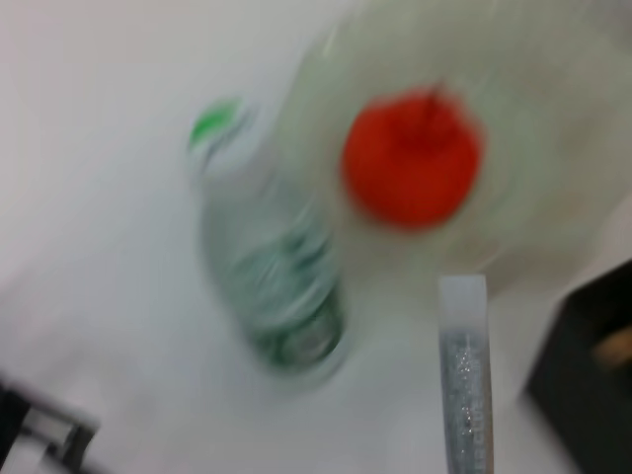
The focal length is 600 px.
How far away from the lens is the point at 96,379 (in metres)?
0.381

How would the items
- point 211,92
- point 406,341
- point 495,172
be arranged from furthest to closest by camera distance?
point 211,92 → point 495,172 → point 406,341

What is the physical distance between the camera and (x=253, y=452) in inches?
13.44

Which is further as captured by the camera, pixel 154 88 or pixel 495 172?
pixel 154 88

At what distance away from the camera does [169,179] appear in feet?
1.522

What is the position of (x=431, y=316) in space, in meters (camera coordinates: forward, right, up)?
(0.371, 0.067, -0.049)

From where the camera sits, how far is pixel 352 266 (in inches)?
15.62

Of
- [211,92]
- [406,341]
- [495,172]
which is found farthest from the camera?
[211,92]

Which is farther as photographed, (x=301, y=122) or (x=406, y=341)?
(x=301, y=122)

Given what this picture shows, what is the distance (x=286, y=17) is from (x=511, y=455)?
40.7 centimetres

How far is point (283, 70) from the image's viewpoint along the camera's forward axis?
20.03 inches

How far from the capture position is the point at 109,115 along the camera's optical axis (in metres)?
0.512

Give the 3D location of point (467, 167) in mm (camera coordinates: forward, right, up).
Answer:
(377, 91, 45)

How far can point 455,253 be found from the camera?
1.279ft

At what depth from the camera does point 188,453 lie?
34.7 centimetres

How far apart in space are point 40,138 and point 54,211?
3.31 inches

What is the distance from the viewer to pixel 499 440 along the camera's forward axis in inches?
12.85

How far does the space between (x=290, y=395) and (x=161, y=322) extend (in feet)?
0.340

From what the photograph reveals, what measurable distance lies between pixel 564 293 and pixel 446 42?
0.197m

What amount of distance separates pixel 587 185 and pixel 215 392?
274mm

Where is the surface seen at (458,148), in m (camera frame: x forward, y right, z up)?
(0.372, 0.084, 0.056)

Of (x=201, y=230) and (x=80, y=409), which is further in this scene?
(x=201, y=230)

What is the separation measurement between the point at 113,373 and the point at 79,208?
0.145 metres
